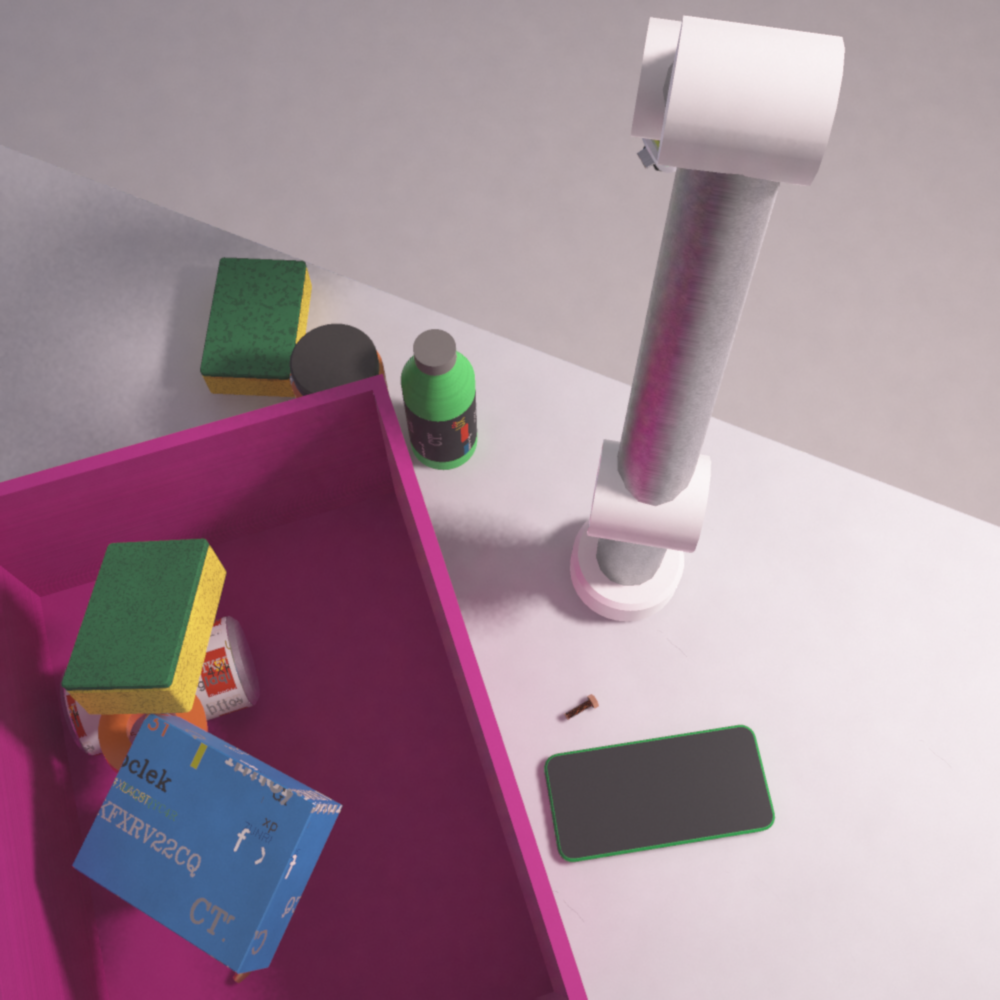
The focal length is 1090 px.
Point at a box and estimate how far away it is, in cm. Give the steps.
Location: (207, 841)
Edge pixels: (109, 791), (300, 895)
Size in the image = sqrt((300 - 109)**2 + (895 - 791)**2) = 217 px
Physical size ~ 13.1 cm
Distance from the camera = focal length * physical size / size in the image = 1090 * 13.1 / 217 = 65.8 cm
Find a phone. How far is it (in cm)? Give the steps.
Location: (658, 793)
Edge pixels: (551, 810), (765, 775)
Size in the image = sqrt((765 - 551)**2 + (810 - 775)**2) = 217 px
Physical size ~ 15.4 cm
Distance from the camera = focal length * physical size / size in the image = 1090 * 15.4 / 217 = 77.4 cm
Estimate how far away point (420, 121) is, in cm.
191.7
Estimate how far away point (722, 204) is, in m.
0.50
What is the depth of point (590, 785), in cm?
77.0
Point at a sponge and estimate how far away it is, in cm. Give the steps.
Location: (255, 326)
Edge pixels: (245, 394), (268, 259)
Size in the image = sqrt((268 - 245)**2 + (394 - 259)**2) = 137 px
Physical size ~ 11.8 cm
Distance from the camera = focal length * physical size / size in the image = 1090 * 11.8 / 137 = 93.9 cm
